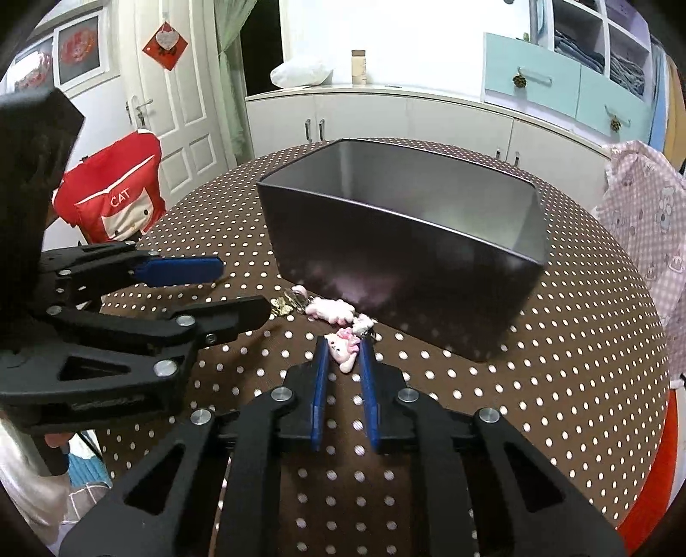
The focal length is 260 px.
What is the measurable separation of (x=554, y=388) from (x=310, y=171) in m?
0.198

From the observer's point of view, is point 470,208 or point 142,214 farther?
point 142,214

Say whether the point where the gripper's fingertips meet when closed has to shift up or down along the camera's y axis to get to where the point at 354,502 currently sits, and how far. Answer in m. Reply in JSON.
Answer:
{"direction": "down", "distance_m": 0.052}

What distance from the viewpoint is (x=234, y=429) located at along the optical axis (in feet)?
0.209

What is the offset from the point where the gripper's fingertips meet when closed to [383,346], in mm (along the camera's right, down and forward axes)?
(20, -2, 2)

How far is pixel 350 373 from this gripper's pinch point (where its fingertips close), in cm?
1.2

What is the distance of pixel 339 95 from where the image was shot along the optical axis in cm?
83.1

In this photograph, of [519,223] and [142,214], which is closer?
[519,223]

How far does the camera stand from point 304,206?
11.8 centimetres

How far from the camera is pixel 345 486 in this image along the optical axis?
8.3cm

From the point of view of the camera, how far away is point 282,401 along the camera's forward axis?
0.072m

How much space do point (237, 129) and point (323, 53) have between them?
1209 millimetres

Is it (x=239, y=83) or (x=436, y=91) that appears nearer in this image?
(x=436, y=91)

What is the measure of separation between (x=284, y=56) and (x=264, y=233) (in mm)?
1670

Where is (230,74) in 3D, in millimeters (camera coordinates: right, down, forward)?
(-952, -1746, 1593)

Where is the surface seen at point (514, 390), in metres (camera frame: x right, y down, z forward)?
(0.087, 0.056, 0.104)

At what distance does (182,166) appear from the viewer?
5.040 ft

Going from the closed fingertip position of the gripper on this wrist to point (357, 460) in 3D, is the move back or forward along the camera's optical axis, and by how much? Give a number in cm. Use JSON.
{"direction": "back", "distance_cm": 3.8}

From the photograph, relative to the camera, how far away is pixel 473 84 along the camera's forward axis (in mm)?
877

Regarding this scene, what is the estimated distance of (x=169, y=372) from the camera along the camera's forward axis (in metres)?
0.062

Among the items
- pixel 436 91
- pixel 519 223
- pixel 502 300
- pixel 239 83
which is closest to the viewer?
pixel 502 300

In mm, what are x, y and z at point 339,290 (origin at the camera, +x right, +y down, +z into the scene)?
(-1, 6, 144)

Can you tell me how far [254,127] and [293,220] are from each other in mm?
1252

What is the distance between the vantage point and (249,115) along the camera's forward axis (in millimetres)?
1036

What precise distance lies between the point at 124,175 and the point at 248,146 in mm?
1754

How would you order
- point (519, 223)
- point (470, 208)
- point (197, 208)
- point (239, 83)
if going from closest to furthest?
1. point (519, 223)
2. point (470, 208)
3. point (197, 208)
4. point (239, 83)

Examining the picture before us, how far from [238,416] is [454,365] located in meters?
0.101
